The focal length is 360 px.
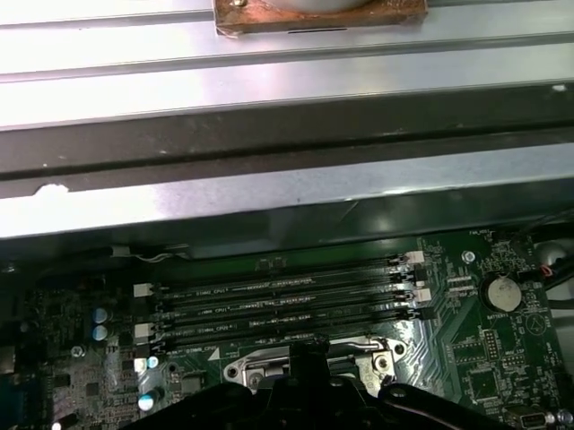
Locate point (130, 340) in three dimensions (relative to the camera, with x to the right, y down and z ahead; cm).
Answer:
(-8.7, 6.8, 19.7)

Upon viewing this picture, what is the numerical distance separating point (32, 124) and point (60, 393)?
0.554 ft

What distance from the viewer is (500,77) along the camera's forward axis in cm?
25.5

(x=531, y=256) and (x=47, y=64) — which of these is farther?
(x=47, y=64)

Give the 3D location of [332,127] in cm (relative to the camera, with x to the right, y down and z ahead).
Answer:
(0.8, -1.6, 6.3)

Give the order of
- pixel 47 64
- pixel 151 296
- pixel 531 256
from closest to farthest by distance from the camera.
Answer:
pixel 151 296, pixel 531 256, pixel 47 64

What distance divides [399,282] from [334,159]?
15.8 cm

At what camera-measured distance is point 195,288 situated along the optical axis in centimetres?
20.3

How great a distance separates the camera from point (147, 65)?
0.809 feet

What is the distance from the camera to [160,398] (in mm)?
191

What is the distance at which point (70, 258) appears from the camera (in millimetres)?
151

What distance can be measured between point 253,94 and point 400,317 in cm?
17.3

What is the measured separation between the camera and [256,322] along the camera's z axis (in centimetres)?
20.1

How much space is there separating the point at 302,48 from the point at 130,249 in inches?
7.31

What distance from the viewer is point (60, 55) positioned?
24.5cm

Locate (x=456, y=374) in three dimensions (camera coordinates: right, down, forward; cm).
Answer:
(9.8, 8.9, 20.2)

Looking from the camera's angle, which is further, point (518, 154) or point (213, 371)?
point (213, 371)

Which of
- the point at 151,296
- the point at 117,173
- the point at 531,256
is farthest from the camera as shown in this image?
the point at 531,256

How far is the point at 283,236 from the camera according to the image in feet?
0.56

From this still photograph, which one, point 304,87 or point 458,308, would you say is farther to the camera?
point 304,87

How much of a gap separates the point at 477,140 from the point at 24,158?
0.08 metres

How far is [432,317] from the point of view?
7.49 inches

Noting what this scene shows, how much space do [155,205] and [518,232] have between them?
0.23m
